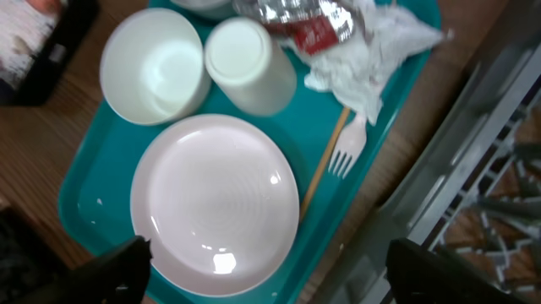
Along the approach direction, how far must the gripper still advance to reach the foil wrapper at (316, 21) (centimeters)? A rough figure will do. Still 18 centimeters.
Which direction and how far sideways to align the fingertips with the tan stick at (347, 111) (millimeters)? 77 millimeters to the right to line up with the tan stick at (347, 111).
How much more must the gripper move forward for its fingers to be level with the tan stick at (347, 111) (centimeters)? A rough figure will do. 19 centimeters or so.
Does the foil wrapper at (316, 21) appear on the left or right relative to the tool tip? That's right.
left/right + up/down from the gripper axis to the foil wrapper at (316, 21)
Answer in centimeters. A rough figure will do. The alignment correction needed for the foil wrapper at (316, 21) in the gripper's own frame is 4 centimeters to the right and 7 centimeters up.
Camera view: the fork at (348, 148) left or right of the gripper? That's right.
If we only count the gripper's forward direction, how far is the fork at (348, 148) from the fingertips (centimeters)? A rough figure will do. Roughly 17 centimeters ahead of the tips.
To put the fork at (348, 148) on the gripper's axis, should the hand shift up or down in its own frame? In gripper coordinates, pointing straight at the fork at (348, 148) requires the gripper to move down.
